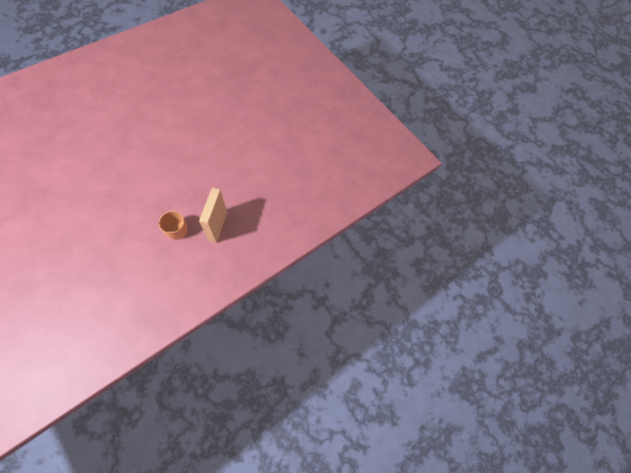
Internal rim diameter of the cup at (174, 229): 2.1 inches
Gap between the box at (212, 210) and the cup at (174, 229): 2.2 inches
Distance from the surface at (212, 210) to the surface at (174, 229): 6.1 inches
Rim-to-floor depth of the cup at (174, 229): 1.8 inches
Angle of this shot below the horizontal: 66 degrees
